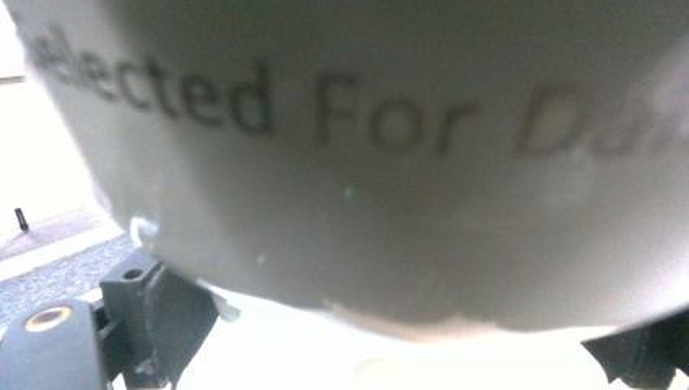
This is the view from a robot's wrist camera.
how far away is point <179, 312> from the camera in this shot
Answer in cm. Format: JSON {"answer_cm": 8.3}
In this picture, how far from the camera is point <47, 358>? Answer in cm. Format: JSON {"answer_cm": 6.2}
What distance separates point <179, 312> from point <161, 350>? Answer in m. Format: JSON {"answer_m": 0.009}
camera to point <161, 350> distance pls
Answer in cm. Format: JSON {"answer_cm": 7.8}
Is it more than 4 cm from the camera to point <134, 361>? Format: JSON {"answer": true}
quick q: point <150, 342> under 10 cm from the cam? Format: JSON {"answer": true}
